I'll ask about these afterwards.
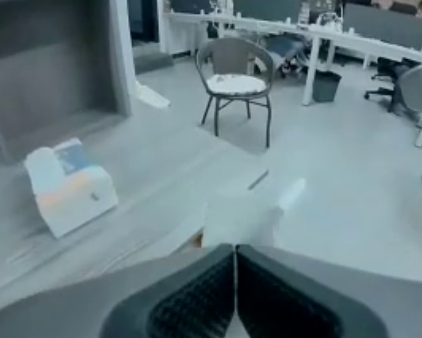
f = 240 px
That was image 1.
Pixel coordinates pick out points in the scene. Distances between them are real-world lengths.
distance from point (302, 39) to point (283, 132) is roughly 1.5 m
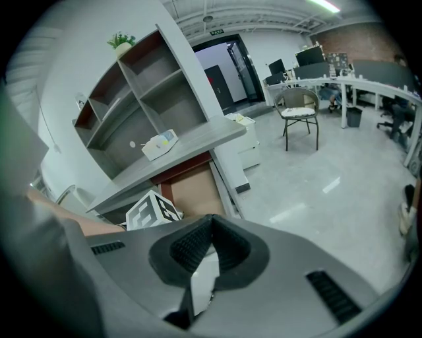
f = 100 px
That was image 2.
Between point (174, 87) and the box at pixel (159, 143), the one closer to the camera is the box at pixel (159, 143).
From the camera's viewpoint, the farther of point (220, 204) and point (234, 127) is point (220, 204).
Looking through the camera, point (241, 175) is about 0.8 m away.
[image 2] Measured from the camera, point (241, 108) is 2.9 m away.
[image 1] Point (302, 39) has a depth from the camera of 2.4 m.
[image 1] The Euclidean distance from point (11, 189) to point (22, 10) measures 0.3 m.
